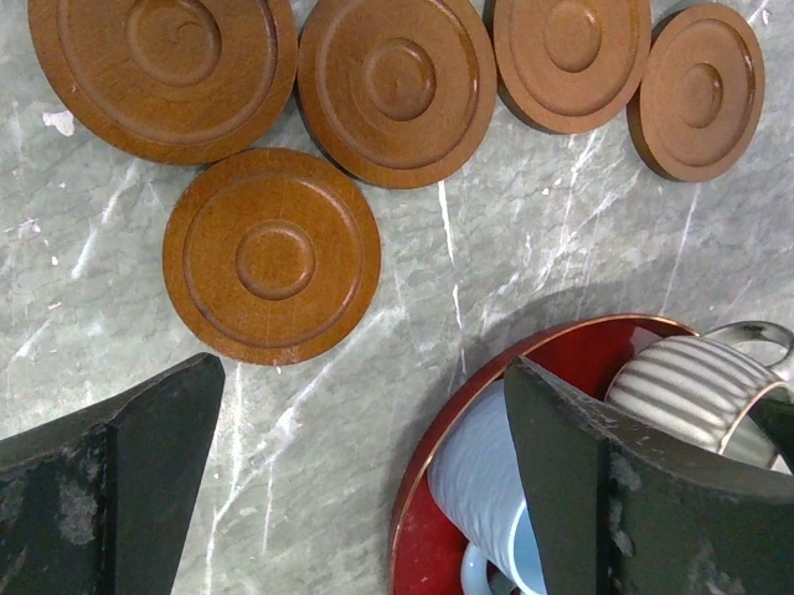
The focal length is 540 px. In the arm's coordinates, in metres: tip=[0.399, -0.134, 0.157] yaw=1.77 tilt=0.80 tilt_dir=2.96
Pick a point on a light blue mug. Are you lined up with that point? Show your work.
Light blue mug: at (473, 471)
Spot straight below the gripper: (274, 295)
Gap right in the image ≈ 0.097 m
Gap up in the image ≈ -0.093 m
Image right, in the arm's axes = (cos(yaw), sin(yaw)) = (cos(1.77), sin(1.77)) = (-0.198, 0.980)
Image up, in the arm's axes = (-sin(yaw), cos(yaw)) = (-0.980, -0.198)
Move = gap right · image right + gap up · image up = 0.097 · (-0.198, 0.980) + (-0.093) · (-0.980, -0.198) = (0.072, 0.113) m
New position = tip + move = (0.399, -0.134) + (0.072, 0.113) = (0.471, -0.021) m
Length of the move = √(0.072² + 0.113²) = 0.134 m
Lined up (within 0.02 m)? 0.134 ≥ 0.02, so no
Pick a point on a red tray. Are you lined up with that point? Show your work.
Red tray: at (582, 350)
Spot straight below the gripper: (274, 295)
Gap right in the image ≈ 0.200 m
Gap up in the image ≈ -0.044 m
Image right, in the arm's axes = (cos(yaw), sin(yaw)) = (cos(1.77), sin(1.77)) = (-0.198, 0.980)
Image up, in the arm's axes = (-sin(yaw), cos(yaw)) = (-0.980, -0.198)
Move = gap right · image right + gap up · image up = 0.200 · (-0.198, 0.980) + (-0.044) · (-0.980, -0.198) = (0.004, 0.205) m
New position = tip + move = (0.399, -0.134) + (0.004, 0.205) = (0.403, 0.071) m
Length of the move = √(0.004² + 0.205²) = 0.205 m
Lined up (within 0.02 m)? 0.205 ≥ 0.02, so no
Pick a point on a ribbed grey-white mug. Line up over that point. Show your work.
Ribbed grey-white mug: at (691, 384)
Spot straight below the gripper: (274, 295)
Gap right in the image ≈ 0.214 m
Gap up in the image ≈ -0.048 m
Image right, in the arm's axes = (cos(yaw), sin(yaw)) = (cos(1.77), sin(1.77)) = (-0.198, 0.980)
Image up, in the arm's axes = (-sin(yaw), cos(yaw)) = (-0.980, -0.198)
Move = gap right · image right + gap up · image up = 0.214 · (-0.198, 0.980) + (-0.048) · (-0.980, -0.198) = (0.005, 0.219) m
New position = tip + move = (0.399, -0.134) + (0.005, 0.219) = (0.404, 0.085) m
Length of the move = √(0.005² + 0.219²) = 0.219 m
Lined up already (within 0.02 m)? 0.219 ≥ 0.02, so no
